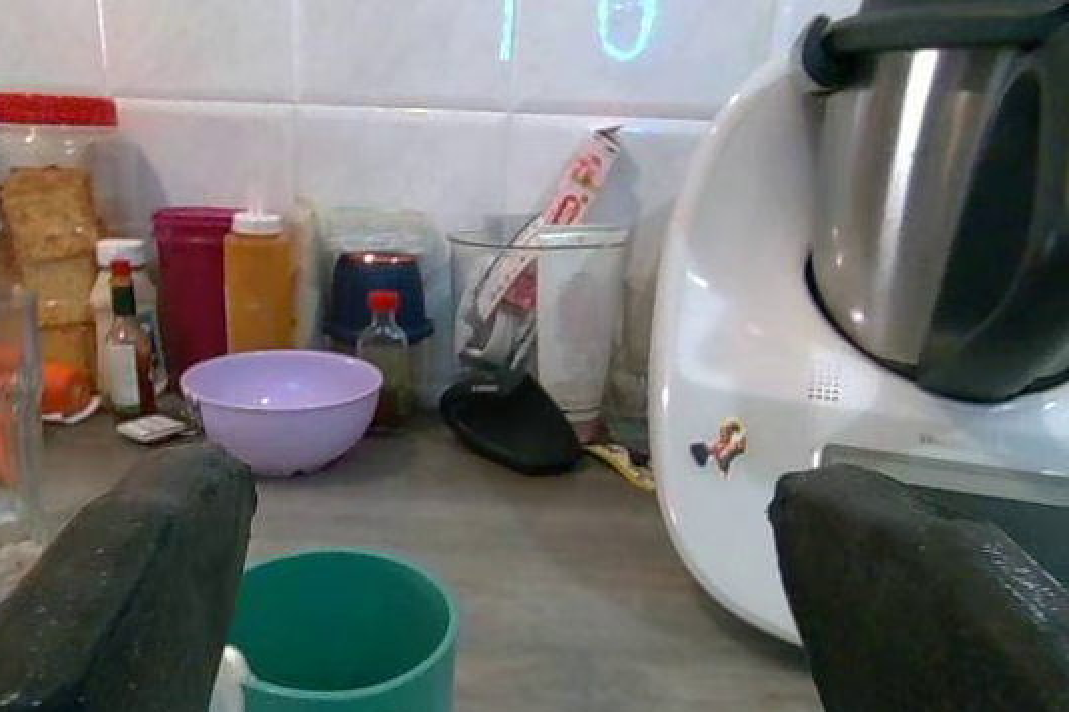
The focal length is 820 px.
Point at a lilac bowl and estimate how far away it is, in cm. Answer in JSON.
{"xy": [287, 410], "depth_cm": 51.0}
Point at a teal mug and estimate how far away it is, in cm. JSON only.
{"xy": [331, 708], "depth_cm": 21.3}
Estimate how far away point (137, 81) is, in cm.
71.3
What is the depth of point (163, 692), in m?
0.072
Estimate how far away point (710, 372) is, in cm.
42.0
